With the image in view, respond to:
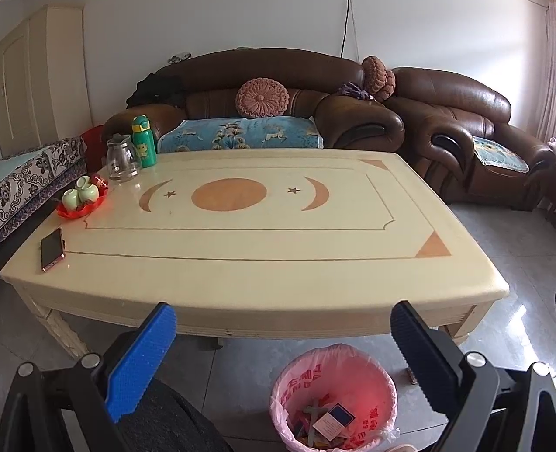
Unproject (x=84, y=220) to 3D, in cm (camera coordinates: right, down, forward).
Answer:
(-57.9, -1.7, 65.0)

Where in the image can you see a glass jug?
[122,159]

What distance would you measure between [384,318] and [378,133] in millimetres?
1225

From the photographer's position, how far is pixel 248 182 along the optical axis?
0.809m

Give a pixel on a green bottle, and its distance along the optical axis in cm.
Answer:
(143, 147), 90.6 cm

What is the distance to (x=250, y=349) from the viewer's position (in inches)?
33.23

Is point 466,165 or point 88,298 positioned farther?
point 466,165

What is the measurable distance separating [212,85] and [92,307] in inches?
73.02

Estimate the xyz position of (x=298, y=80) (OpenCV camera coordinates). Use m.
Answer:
(0.151, -1.070, 1.767)

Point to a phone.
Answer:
(52, 249)

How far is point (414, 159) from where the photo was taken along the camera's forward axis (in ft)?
4.901

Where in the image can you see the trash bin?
(333, 401)

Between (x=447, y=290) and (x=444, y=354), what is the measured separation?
0.457m

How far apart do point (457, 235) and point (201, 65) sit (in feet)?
6.723

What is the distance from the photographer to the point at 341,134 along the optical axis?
1.410 metres

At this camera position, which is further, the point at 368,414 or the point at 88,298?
the point at 368,414

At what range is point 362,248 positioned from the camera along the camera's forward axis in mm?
546

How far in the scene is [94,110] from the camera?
2.188 metres

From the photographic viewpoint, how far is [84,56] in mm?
1832

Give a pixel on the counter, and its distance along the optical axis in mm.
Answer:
(242, 240), 575 mm

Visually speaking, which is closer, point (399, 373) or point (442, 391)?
point (442, 391)

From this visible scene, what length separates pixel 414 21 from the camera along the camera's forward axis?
1.598 meters
